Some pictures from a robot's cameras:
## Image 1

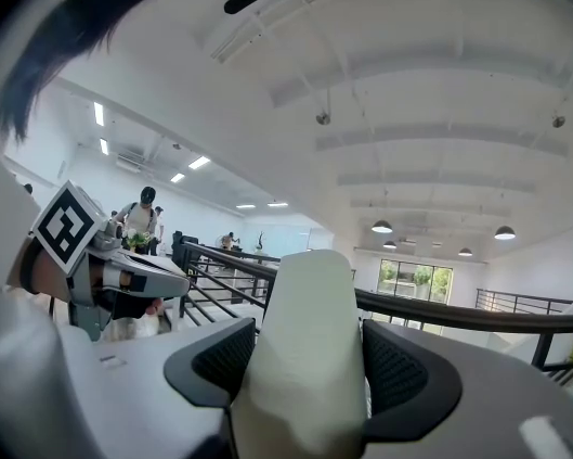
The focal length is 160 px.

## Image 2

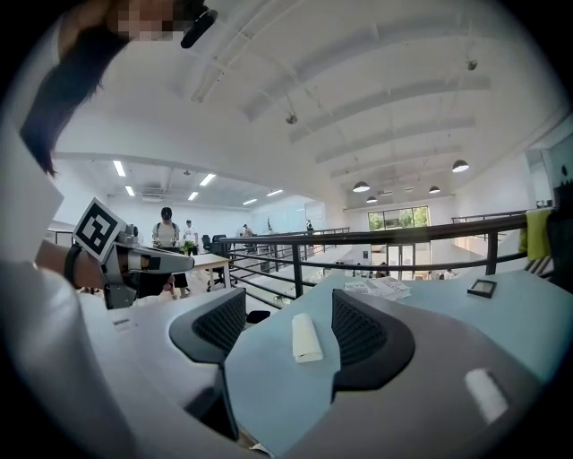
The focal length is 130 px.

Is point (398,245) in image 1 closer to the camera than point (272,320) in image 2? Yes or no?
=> No
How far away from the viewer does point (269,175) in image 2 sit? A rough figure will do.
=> 3.1m
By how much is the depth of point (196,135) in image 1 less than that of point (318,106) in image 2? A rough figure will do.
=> 0.5m
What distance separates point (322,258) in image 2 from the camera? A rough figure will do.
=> 4.6m
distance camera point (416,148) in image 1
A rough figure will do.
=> 2.6m
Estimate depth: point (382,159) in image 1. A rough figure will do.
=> 3.3m
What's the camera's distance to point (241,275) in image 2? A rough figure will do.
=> 2.7m
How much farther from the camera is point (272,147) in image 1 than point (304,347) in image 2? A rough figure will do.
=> 2.5m
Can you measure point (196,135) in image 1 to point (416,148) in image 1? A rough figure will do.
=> 3.9m
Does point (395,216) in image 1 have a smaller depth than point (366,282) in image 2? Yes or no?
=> No
